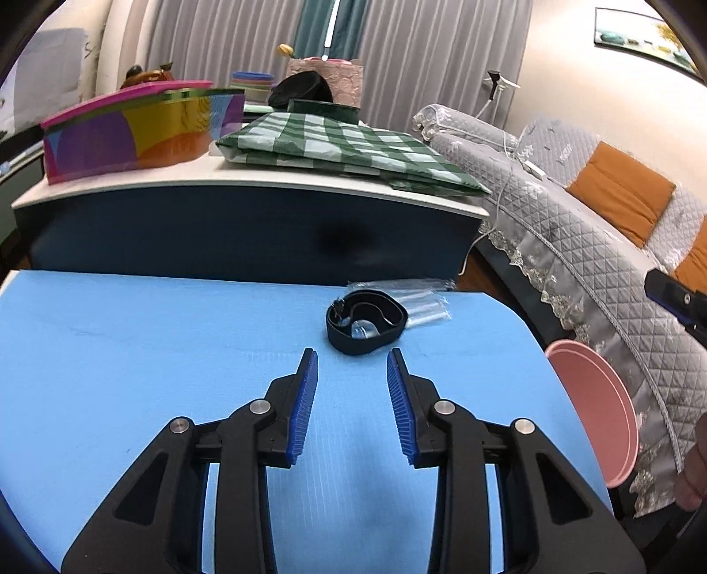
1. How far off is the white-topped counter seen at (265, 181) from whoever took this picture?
Estimated at 190 mm.
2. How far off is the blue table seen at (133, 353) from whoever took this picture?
Estimated at 156 mm.
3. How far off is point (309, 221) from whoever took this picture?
Estimated at 218 mm.
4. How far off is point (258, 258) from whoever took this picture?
Estimated at 232 mm.
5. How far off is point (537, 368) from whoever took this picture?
Estimated at 230 mm.
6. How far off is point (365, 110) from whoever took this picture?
Estimated at 1679 mm.
